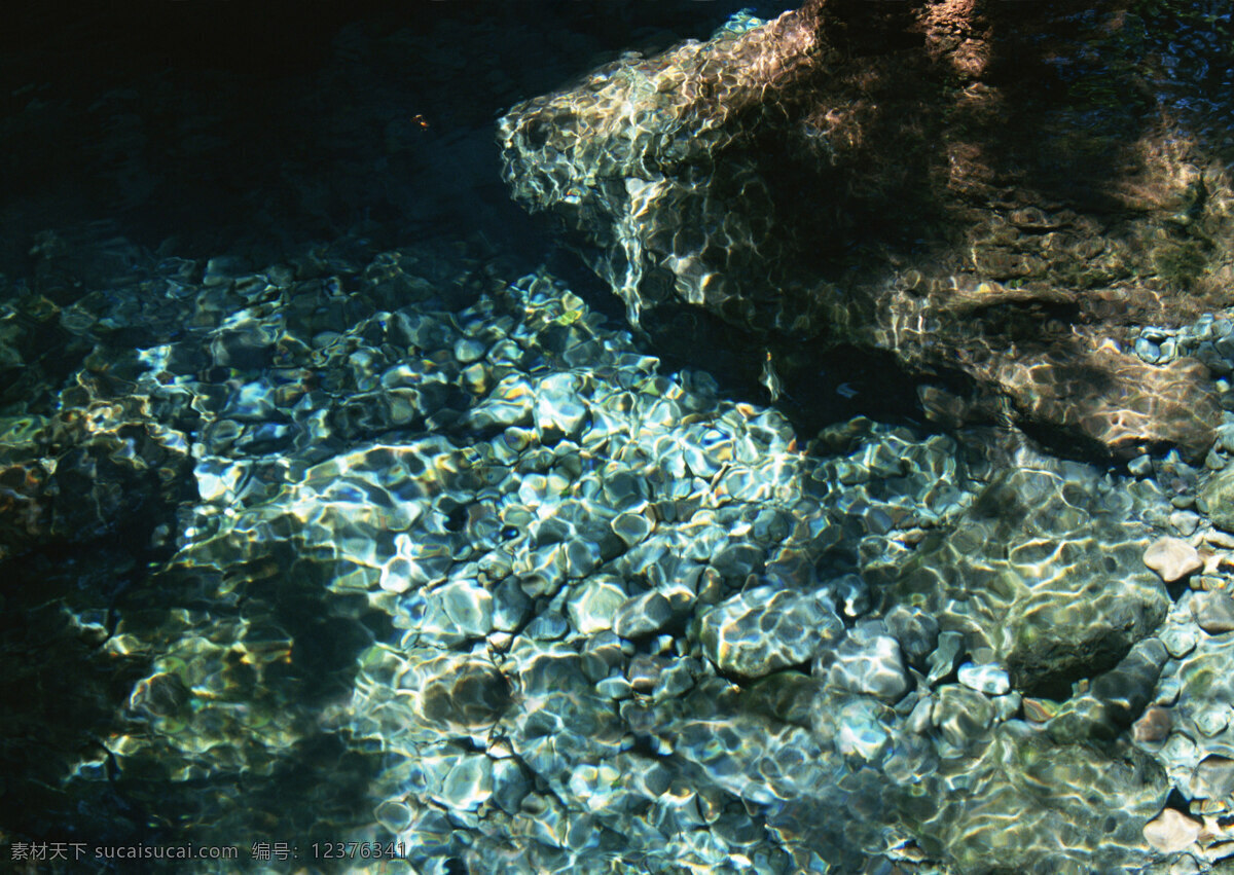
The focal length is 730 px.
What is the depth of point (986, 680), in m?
3.262
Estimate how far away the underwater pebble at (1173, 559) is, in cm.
332.0
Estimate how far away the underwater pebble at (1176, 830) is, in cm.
281.4
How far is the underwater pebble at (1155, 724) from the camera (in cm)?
304.3
